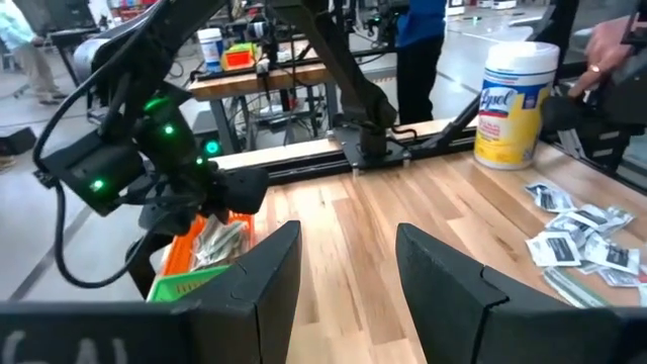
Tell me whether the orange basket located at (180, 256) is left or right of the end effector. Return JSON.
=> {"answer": "left"}
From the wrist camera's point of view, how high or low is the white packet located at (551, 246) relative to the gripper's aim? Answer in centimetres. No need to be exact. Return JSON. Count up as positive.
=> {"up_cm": -17}
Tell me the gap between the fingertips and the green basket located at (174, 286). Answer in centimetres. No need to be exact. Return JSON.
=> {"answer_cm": 36}
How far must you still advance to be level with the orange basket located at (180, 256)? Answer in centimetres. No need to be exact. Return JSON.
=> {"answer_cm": 29}
